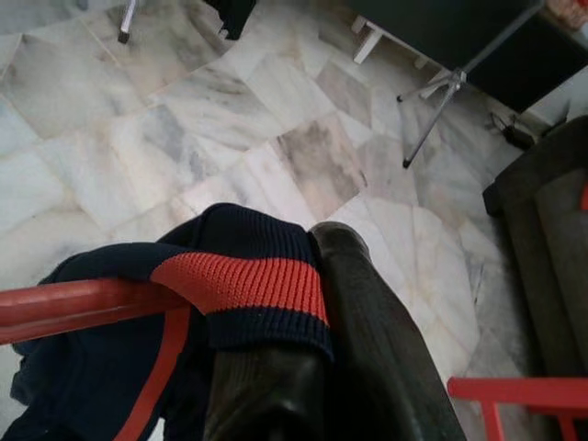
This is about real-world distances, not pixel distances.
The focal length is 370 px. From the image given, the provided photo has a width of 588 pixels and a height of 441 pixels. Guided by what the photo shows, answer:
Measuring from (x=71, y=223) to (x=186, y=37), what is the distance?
758mm

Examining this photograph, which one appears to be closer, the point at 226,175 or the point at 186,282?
the point at 186,282

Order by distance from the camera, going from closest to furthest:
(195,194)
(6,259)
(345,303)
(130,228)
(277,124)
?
(345,303) → (6,259) → (130,228) → (195,194) → (277,124)

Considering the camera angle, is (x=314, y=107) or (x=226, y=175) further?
(x=314, y=107)

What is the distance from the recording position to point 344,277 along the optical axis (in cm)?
6.6

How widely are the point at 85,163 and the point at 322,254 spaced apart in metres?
0.97

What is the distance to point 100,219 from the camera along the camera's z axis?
2.780ft

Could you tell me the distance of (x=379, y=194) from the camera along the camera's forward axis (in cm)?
133.4

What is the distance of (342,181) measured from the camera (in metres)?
1.27

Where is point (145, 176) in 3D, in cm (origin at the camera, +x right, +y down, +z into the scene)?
(-37.9, -10.2, 94.2)

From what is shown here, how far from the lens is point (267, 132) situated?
1213 mm

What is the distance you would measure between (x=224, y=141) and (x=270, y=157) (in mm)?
150

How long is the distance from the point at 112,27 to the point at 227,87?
37.3 centimetres

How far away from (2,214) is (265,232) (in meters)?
0.92

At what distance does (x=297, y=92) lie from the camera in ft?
4.52

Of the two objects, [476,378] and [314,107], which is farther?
[314,107]

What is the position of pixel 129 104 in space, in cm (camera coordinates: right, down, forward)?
(-45.4, -30.9, 101.5)

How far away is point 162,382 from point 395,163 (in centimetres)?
142.9

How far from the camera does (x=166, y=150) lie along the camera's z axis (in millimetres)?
1004

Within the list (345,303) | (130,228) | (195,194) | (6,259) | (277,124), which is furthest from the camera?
(277,124)

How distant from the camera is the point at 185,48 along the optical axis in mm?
1213

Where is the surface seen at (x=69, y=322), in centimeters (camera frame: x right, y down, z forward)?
(-5.7, 2.7, 9.3)

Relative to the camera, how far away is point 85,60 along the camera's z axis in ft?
3.33
